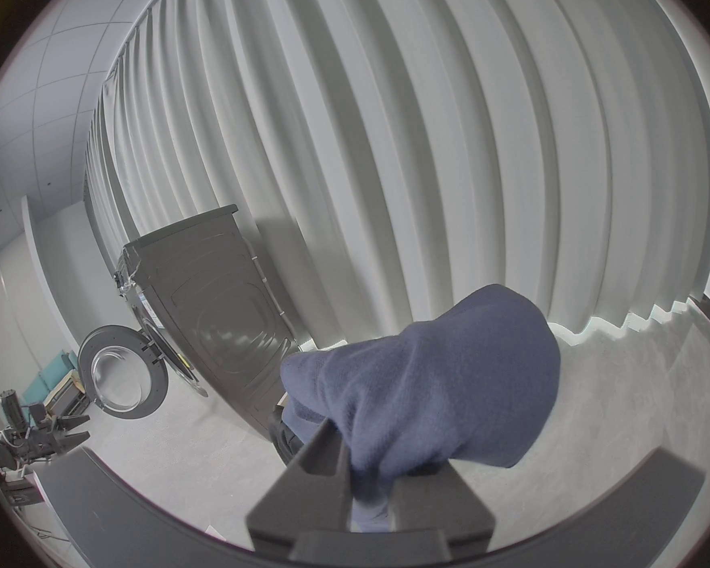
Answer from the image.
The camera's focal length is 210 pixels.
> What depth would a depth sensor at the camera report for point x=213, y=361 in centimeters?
Estimated at 55.2 centimeters.
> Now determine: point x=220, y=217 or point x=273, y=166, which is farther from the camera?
Point x=273, y=166 is deeper.
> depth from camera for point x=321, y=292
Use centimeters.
It's about 96.1 centimeters away.
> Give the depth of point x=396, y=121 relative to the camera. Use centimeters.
51.7 centimeters from the camera.
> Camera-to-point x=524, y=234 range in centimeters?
56.0 centimeters, roughly.
